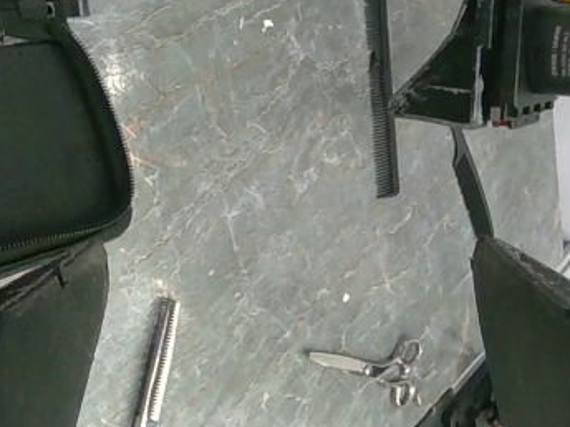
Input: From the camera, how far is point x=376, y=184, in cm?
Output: 50 centimeters
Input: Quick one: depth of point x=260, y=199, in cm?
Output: 40 centimeters
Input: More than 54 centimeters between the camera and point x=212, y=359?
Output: No
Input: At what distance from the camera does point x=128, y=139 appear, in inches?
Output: 13 inches
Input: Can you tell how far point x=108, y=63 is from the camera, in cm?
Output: 31 centimeters
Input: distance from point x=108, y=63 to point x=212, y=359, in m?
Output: 0.18 meters
